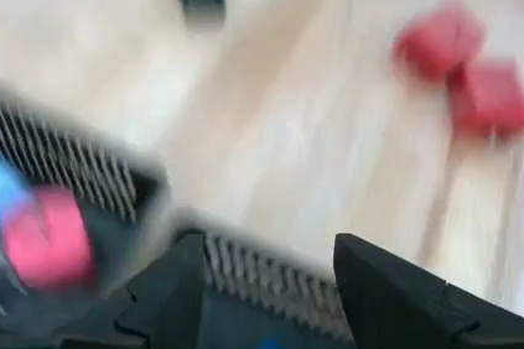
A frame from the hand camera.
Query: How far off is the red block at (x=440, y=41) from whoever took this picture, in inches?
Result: About 12 in
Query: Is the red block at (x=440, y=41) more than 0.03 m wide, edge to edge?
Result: Yes
